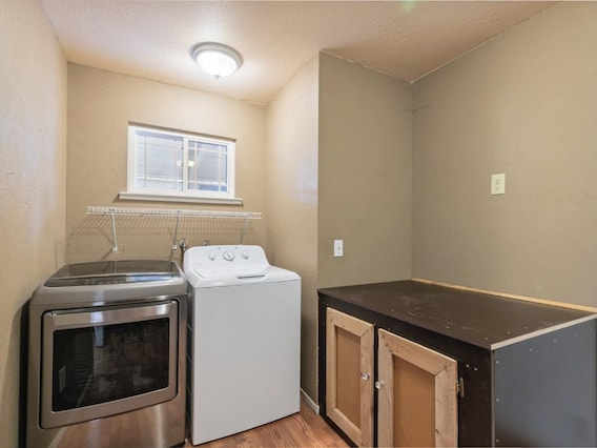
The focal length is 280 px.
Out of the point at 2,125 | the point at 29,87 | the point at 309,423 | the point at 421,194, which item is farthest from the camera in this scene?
the point at 421,194

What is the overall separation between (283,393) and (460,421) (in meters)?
1.10

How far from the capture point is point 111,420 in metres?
1.42

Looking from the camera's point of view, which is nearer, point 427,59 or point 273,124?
point 427,59

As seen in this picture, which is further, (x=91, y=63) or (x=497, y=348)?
(x=91, y=63)

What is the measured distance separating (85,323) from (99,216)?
1.04m

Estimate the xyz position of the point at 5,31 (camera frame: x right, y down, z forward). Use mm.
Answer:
(-1142, -753, 1118)

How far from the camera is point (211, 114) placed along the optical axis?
2.46m

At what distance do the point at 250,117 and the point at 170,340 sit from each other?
1.97m

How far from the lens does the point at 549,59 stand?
57.2 inches

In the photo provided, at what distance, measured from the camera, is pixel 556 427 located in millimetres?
1099

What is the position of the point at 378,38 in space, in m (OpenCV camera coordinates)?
(0.50, -1.15, 1.73)

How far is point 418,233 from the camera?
2175 mm

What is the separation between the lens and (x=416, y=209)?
7.22 ft

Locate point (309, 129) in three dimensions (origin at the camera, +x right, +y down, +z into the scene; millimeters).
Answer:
(79, -651, 1948)

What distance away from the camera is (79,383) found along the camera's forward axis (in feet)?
4.43

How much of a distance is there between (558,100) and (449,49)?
0.75m

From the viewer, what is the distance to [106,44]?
1.82 metres

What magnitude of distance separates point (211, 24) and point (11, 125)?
3.60 feet

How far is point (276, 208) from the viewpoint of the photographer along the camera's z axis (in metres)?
2.45

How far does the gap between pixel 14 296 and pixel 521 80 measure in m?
2.71

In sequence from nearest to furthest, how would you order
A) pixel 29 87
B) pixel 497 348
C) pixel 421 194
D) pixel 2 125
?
pixel 497 348, pixel 2 125, pixel 29 87, pixel 421 194

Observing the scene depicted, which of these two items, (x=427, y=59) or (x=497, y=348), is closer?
(x=497, y=348)
